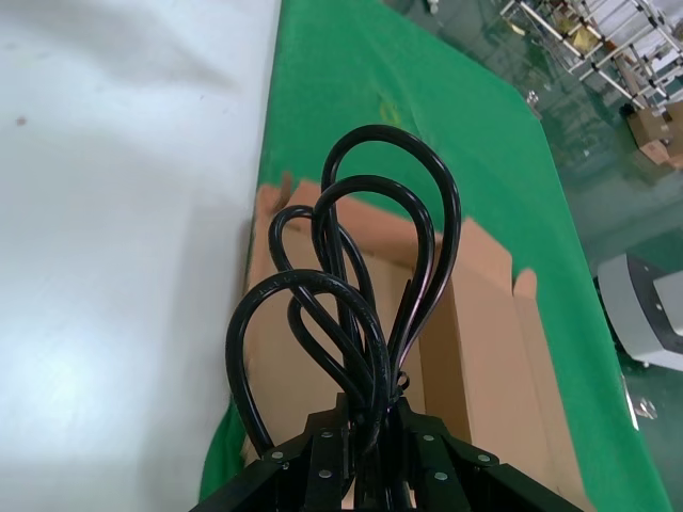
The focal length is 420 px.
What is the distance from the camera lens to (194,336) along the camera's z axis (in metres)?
0.321

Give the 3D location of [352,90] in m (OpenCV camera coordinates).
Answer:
(0.012, -0.231, 0.571)

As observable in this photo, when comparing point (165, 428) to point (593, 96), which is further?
point (593, 96)

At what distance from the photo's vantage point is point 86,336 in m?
0.284

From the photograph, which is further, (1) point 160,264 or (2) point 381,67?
(2) point 381,67

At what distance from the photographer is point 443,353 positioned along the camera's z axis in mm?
406

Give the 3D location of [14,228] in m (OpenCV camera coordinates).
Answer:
(-0.230, -0.021, 0.289)

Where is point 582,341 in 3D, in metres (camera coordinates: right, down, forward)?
(0.344, 0.120, 0.599)

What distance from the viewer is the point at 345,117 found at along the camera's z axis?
0.534 meters

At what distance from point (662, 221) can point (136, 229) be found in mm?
4312

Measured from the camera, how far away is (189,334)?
0.320 metres

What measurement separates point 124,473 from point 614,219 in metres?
3.551

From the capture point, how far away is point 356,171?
0.500 meters

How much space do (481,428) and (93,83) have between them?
0.465 meters

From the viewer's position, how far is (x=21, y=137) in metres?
0.319

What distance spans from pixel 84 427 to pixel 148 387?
1.69 inches

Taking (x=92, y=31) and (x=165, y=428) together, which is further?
(x=92, y=31)

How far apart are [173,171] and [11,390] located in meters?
0.208

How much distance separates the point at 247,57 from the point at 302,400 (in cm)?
39.7

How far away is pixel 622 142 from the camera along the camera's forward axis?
393.4 cm

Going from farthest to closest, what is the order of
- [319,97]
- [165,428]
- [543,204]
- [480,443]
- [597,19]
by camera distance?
[597,19] → [543,204] → [319,97] → [480,443] → [165,428]

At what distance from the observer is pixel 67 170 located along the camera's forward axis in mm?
326

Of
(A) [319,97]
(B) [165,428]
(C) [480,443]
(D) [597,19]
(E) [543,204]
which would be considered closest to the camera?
(B) [165,428]
